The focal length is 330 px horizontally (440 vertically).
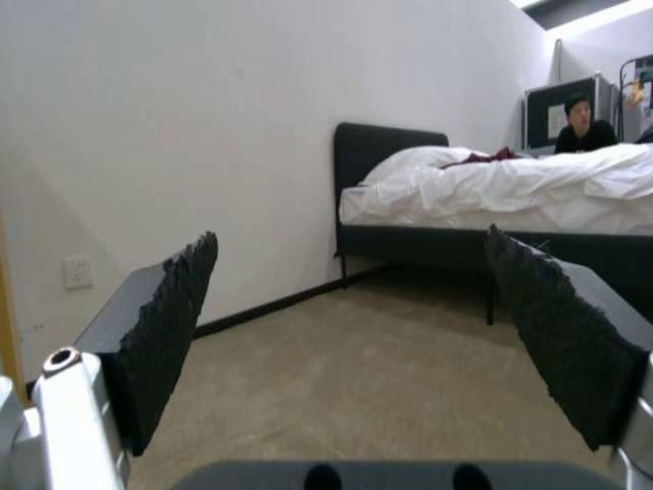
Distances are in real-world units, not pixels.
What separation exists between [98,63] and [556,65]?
559.6 centimetres

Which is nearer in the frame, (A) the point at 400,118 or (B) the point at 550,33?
(A) the point at 400,118

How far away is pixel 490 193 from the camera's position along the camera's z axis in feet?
4.79

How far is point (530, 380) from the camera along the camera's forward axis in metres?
1.08

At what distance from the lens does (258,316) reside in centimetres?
182.4

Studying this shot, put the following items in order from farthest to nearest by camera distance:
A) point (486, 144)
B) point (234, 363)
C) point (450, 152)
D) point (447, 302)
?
point (486, 144) > point (450, 152) > point (447, 302) > point (234, 363)

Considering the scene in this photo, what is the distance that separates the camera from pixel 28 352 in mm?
1213

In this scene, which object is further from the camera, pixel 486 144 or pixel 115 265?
pixel 486 144

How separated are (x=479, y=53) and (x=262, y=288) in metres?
3.07

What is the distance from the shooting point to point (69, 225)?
50.63 inches

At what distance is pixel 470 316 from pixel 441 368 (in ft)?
1.65

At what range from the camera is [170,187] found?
5.008ft

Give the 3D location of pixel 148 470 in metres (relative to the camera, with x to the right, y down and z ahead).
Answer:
(-0.456, 0.433, 0.850)

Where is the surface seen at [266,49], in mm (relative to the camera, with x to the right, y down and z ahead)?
(-330, -812, 1827)

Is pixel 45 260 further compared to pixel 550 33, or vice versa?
pixel 550 33

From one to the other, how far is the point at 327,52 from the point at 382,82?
1.776ft

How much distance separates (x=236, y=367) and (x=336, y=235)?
1.07 metres

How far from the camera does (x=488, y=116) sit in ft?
12.07

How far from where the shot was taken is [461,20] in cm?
319.8

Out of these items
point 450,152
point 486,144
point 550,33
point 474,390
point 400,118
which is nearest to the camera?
point 474,390

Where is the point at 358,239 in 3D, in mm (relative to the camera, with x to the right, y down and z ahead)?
(199, -32, 2089)

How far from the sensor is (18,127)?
1186mm

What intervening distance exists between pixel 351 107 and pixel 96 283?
5.443 ft
